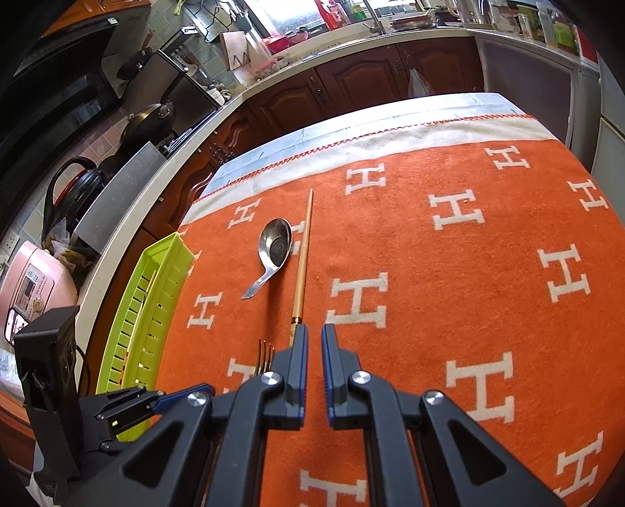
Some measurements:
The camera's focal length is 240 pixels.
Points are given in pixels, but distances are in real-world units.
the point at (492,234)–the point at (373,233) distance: 105 millimetres
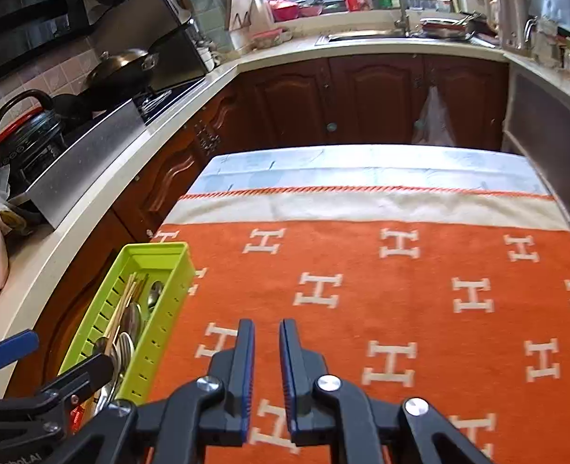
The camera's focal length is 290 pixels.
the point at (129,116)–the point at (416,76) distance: 974 millimetres
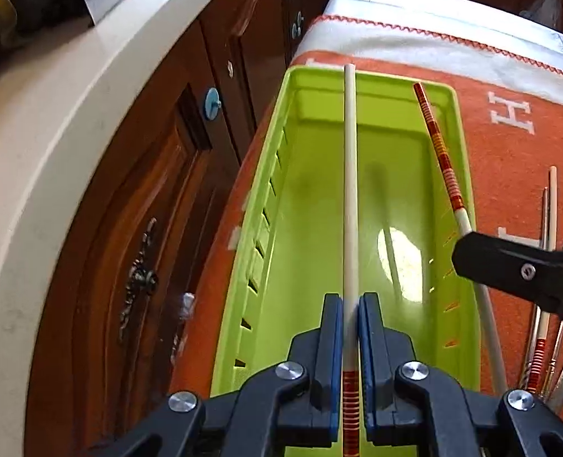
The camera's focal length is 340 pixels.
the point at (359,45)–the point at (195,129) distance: 194 millimetres
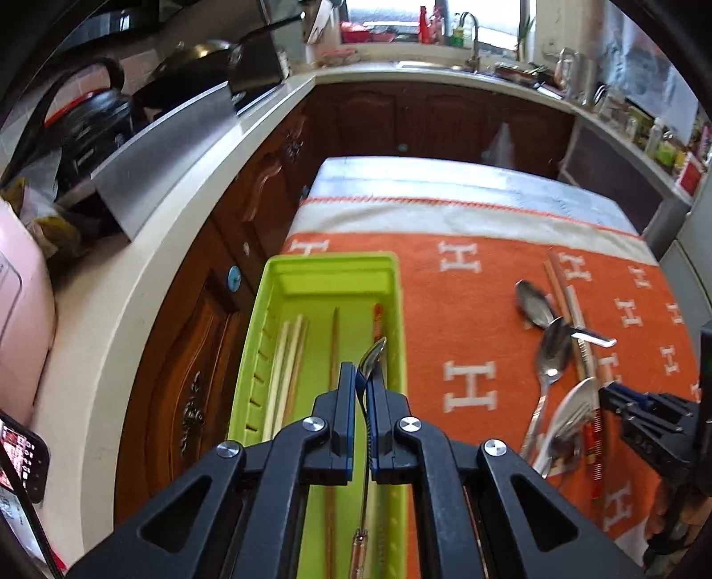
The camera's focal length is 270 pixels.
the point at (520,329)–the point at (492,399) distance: 81 millimetres
